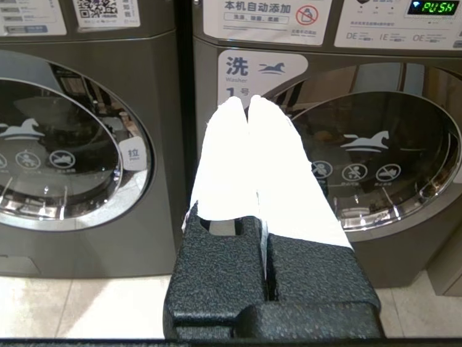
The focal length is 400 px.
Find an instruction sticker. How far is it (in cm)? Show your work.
Pixel: (259, 10)
Edges: (203, 5), (328, 14)
Size in pixels = √((328 − 203)² + (14 − 5)²) = 125 px
Physical size ≈ 19.3 cm
Distance from the camera = focal length × physical size ÷ size in pixels = 400 × 19.3 ÷ 125 = 61.8 cm
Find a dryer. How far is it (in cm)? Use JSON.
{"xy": [413, 56], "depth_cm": 66.0}
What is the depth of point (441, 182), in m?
0.914
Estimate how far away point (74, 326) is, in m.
1.170
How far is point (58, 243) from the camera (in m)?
1.114
